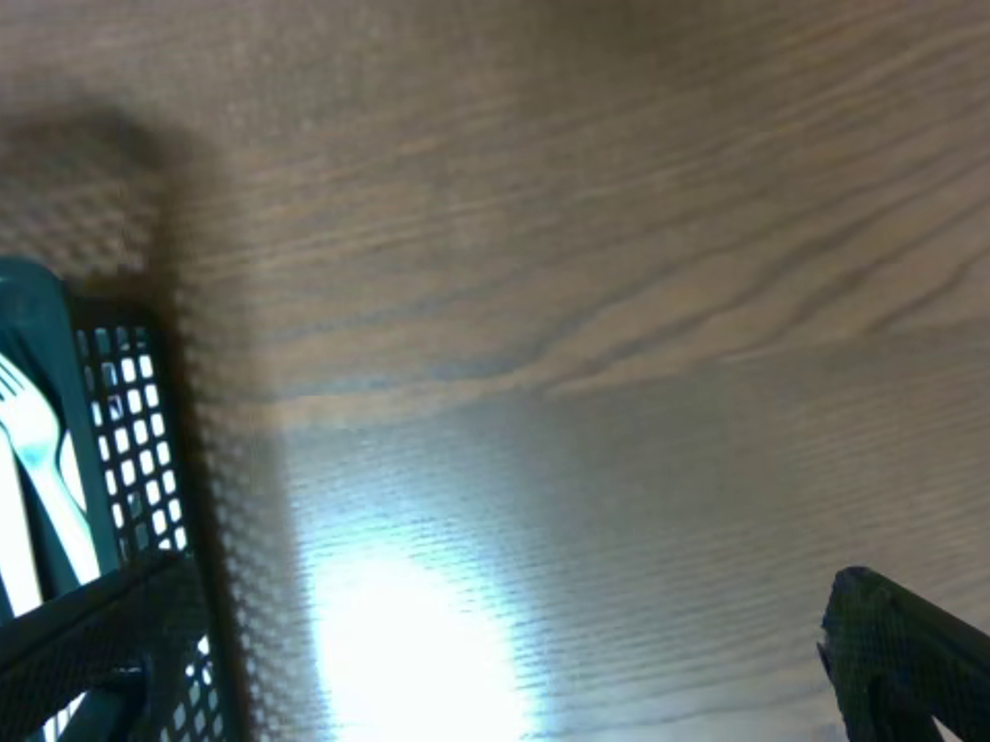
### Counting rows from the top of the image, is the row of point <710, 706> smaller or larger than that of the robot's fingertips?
The row number is larger for point <710, 706>.

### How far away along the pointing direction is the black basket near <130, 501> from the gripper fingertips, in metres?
The black basket near <130, 501>: 0.127 m.

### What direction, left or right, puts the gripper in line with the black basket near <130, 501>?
Hmm, left.

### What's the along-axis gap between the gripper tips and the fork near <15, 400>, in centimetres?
18.2 cm or so.

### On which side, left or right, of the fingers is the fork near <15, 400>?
Looks like left.

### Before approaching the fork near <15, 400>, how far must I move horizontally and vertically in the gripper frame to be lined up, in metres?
In the end effector's frame, pointing the fingers straight at the fork near <15, 400> calls for a shift of 0.214 m left and 0.061 m down.

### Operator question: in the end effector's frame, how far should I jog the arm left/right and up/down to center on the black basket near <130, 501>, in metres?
It's 0.138 m left and 0.074 m down in the gripper's frame.

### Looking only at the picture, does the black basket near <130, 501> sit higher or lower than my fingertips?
In the picture, the black basket near <130, 501> appears higher than the fingertips.

